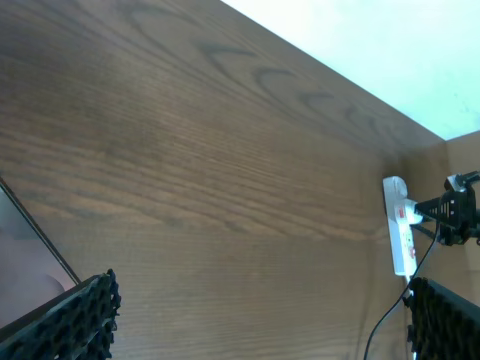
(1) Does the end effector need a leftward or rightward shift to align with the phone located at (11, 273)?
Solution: left
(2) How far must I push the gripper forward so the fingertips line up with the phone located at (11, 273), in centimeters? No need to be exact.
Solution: 12 cm
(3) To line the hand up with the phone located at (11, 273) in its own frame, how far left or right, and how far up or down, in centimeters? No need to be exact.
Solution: 21 cm to the left, 11 cm down
